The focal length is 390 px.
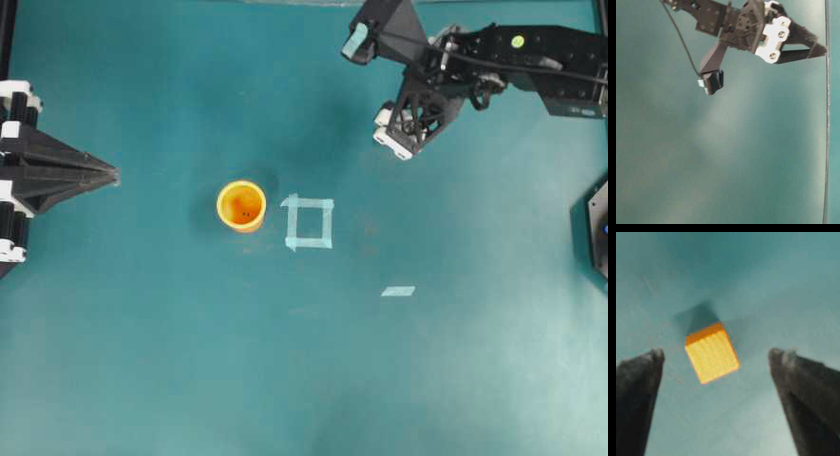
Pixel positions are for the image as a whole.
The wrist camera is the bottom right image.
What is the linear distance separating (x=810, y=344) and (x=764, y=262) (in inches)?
2.40

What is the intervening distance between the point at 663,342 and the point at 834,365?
0.112 m

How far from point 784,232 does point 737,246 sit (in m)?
0.029

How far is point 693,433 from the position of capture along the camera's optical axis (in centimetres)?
25.9

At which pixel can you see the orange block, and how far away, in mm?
[712,352], 225 mm

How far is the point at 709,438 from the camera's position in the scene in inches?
10.27

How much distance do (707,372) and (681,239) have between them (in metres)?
0.082

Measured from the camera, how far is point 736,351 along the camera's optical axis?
25.0cm

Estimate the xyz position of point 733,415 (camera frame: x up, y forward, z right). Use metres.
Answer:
(-0.048, 0.259, 0.004)

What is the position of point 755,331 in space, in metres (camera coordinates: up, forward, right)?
(0.008, 0.248, 0.018)

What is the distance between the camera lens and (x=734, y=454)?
265 millimetres

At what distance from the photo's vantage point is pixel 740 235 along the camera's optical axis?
234 millimetres

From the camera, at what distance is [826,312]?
249mm

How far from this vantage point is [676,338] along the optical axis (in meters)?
0.245

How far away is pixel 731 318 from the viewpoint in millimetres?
245
